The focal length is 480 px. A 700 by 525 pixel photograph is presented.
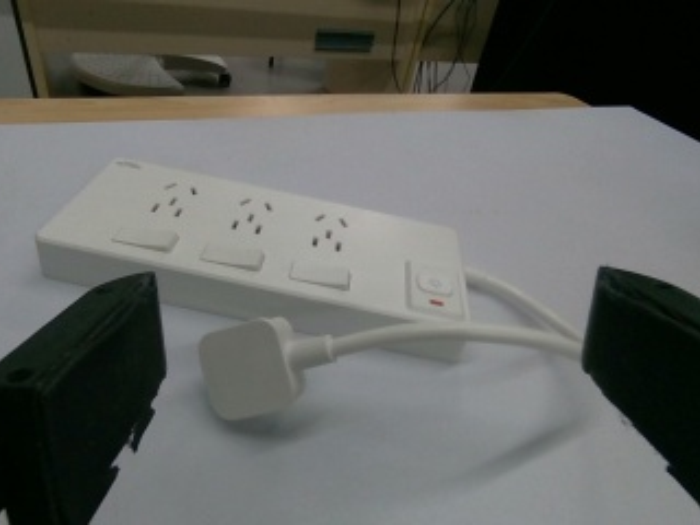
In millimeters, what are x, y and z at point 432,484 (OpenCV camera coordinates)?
(32, 88, 190)

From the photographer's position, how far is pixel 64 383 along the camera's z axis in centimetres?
6.0

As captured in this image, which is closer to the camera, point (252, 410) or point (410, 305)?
point (252, 410)

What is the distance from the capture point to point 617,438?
0.228 meters

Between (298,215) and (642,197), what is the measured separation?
0.347 meters

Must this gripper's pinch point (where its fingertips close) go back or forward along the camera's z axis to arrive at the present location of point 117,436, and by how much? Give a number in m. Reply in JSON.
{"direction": "back", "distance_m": 0.041}

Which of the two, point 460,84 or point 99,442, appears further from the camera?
point 460,84

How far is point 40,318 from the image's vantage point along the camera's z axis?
0.687 ft

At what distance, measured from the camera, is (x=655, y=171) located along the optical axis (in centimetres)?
50.6

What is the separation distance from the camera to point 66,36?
3.907ft

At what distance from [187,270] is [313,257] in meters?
0.063

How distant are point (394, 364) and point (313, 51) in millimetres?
1471

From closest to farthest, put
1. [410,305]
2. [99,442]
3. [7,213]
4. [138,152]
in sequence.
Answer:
[99,442] < [410,305] < [7,213] < [138,152]

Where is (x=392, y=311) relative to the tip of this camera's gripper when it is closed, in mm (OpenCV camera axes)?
(16, 16, 112)

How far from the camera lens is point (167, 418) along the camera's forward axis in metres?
0.186

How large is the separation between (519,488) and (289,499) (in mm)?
95

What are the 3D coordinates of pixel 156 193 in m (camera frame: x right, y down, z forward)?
(-0.108, -0.039, 0.259)

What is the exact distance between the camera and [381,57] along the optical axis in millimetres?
1618

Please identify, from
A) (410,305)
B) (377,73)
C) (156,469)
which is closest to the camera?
(156,469)

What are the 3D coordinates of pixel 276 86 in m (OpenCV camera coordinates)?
(-0.334, -0.796, 2.127)

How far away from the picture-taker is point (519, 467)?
8.07 inches

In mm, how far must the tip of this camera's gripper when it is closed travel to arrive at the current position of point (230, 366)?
90

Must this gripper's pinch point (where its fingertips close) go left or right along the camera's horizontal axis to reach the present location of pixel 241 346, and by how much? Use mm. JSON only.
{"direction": "left", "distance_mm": 45}

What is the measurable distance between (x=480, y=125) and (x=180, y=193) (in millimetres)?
353

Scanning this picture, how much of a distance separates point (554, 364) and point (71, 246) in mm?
250

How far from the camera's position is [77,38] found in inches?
47.44

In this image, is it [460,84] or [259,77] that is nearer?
[460,84]
